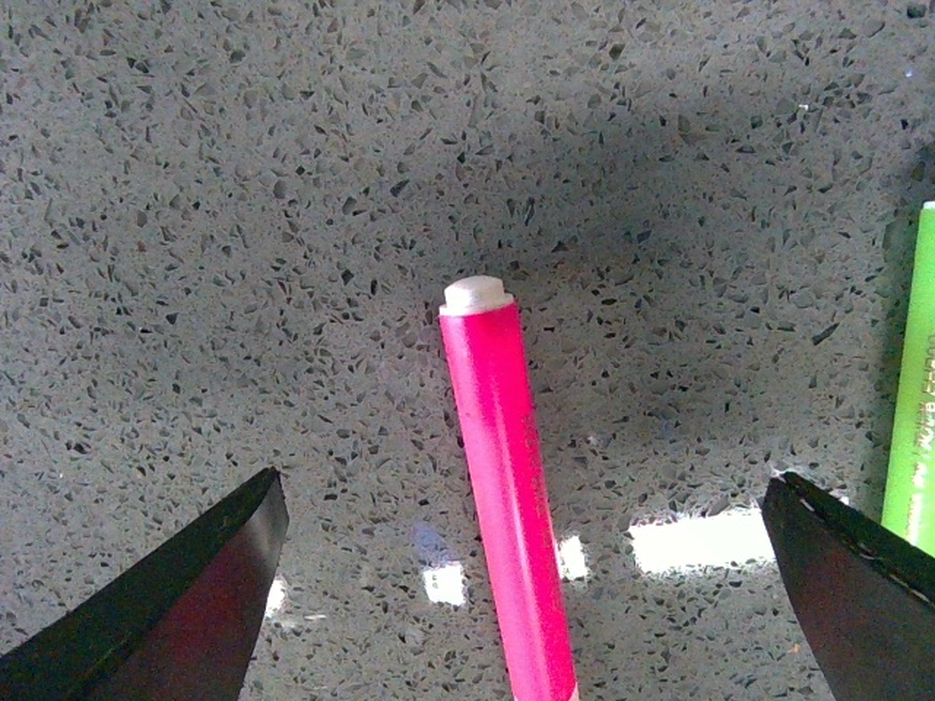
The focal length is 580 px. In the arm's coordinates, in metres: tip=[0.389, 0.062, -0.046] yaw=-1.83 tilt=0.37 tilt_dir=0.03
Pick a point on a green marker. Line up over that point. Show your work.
Green marker: pixel (910, 481)
Spot straight below the gripper: (516, 455)
Offset right in the picture ≈ 0.078 m
Offset up in the picture ≈ -0.003 m
Picture right, in the arm's axes = (cos(yaw), sin(yaw)) = (cos(-1.83), sin(-1.83)) = (-0.256, -0.967)
Picture up, in the arm's axes = (-sin(yaw), cos(yaw)) = (0.967, -0.256)
Move = offset right × picture right + offset up × picture up = 0.078 × (-0.256, -0.967) + (-0.003) × (0.967, -0.256) = (-0.023, -0.075) m
Goal = tip + move = (0.389, 0.062) + (-0.023, -0.075) = (0.366, -0.013) m
Distance to move = √((-0.023)² + (-0.075)²) = 0.078 m
Lined up to begin with (within 0.02 m)? 0.078 ≥ 0.02, so no
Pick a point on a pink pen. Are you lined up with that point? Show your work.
Pink pen: pixel (482, 332)
Spot straight below the gripper: (516, 455)
Offset right in the picture ≈ -0.007 m
Offset up in the picture ≈ 0.025 m
Picture right, in the arm's axes = (cos(yaw), sin(yaw)) = (cos(-1.83), sin(-1.83)) = (-0.256, -0.967)
Picture up, in the arm's axes = (-sin(yaw), cos(yaw)) = (0.967, -0.256)
Move = offset right × picture right + offset up × picture up = -0.007 × (-0.256, -0.967) + 0.025 × (0.967, -0.256) = (0.026, 0.000) m
Goal = tip + move = (0.389, 0.062) + (0.026, 0.000) = (0.415, 0.062) m
Distance to move = √(0.026² + 0.000²) = 0.026 m
Lined up (within 0.02 m)? 0.026 ≥ 0.02, so no
